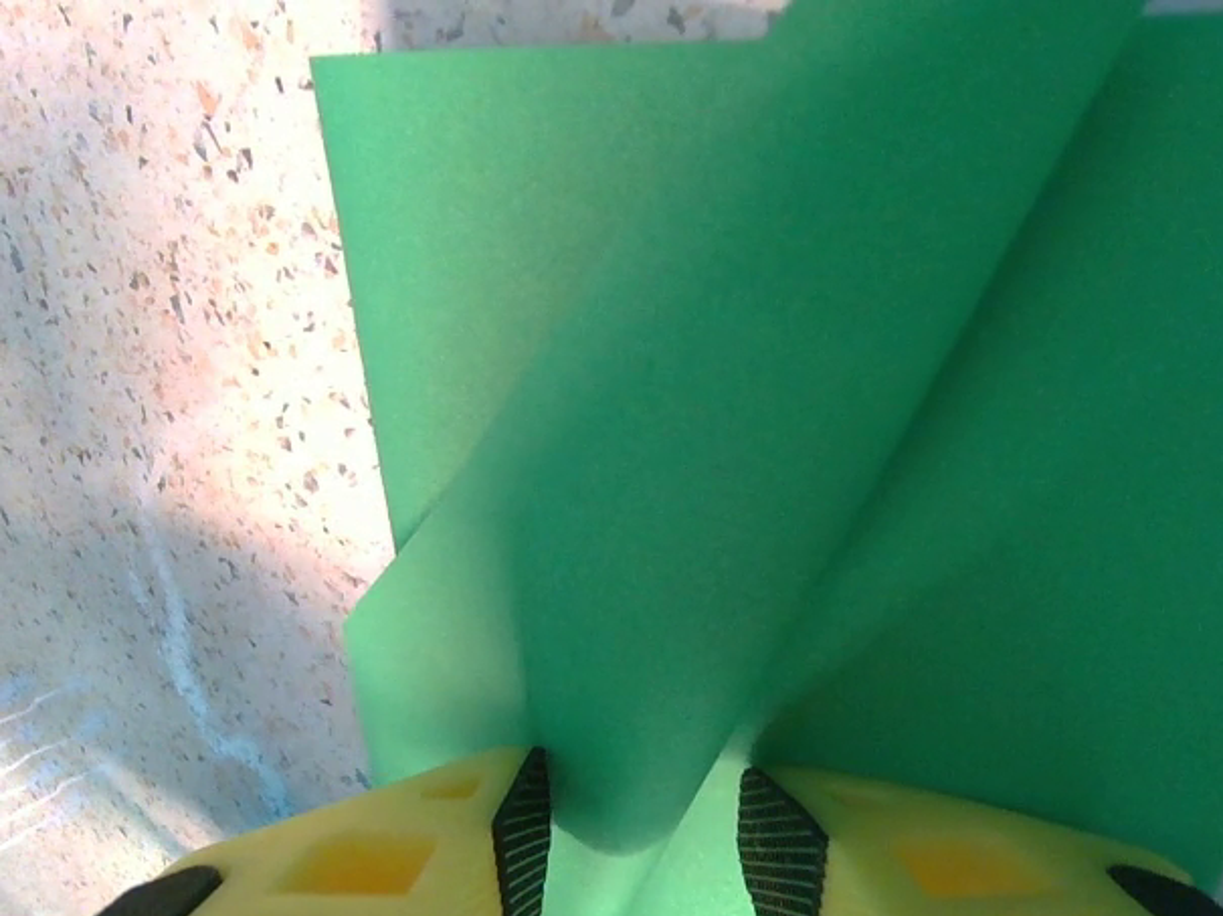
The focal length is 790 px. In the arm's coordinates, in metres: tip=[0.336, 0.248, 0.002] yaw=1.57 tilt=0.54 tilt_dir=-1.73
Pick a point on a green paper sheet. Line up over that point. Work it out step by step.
Green paper sheet: pixel (724, 474)
Where the gripper would land: (664, 783)
Offset right in the image ≈ 0.008 m
Offset up in the image ≈ 0.041 m
Image right, in the arm's axes = (cos(yaw), sin(yaw)) = (cos(1.57), sin(1.57)) = (0.001, 1.000)
Image up, in the arm's axes = (-sin(yaw), cos(yaw)) = (-1.000, 0.001)
Move = offset right × image right + offset up × image up = 0.008 × (0.001, 1.000) + 0.041 × (-1.000, 0.001) = (-0.041, 0.008) m
New position = tip + move = (0.336, 0.248) + (-0.041, 0.008) = (0.295, 0.256) m
Distance to move = √((-0.041)² + 0.008²) = 0.042 m
Already lined up (within 0.02 m)? 0.042 ≥ 0.02, so no
